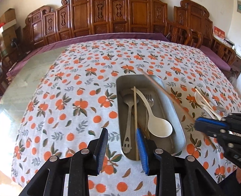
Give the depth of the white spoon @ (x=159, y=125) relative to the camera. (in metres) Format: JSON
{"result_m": 0.222}

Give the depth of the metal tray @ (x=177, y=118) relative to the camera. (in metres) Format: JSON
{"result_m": 0.195}

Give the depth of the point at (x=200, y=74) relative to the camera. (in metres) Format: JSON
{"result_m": 0.391}

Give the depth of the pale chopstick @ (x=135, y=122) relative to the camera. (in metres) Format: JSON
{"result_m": 0.240}

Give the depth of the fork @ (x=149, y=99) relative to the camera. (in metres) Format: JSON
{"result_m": 0.280}

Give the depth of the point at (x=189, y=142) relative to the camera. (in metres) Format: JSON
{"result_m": 0.207}

